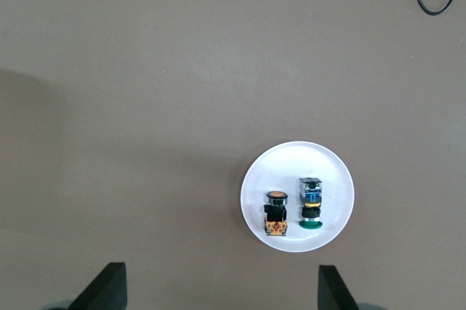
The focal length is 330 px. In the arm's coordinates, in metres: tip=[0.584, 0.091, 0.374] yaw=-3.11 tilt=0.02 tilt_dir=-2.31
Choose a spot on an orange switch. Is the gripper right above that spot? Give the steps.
Orange switch: at (276, 213)
Where the gripper would land: (234, 167)
Error right in the picture: about 0.065 m
Error up in the picture: about -0.070 m
Picture right, in the arm's axes = (cos(yaw), sin(yaw)) = (cos(-3.11), sin(-3.11)) = (-1.000, -0.032)
Picture up, in the arm's axes = (-sin(yaw), cos(yaw)) = (0.032, -1.000)
Move = error right * picture right + error up * picture up = 0.065 * (-1.000, -0.032) + (-0.070) * (0.032, -1.000) = (-0.067, 0.068) m
Goal = tip + move = (0.584, 0.091) + (-0.067, 0.068) = (0.517, 0.159) m
Distance to move = sqrt((-0.067)^2 + 0.068^2) = 0.095 m
Lined up (within 0.02 m)? 0.095 >= 0.02, so no
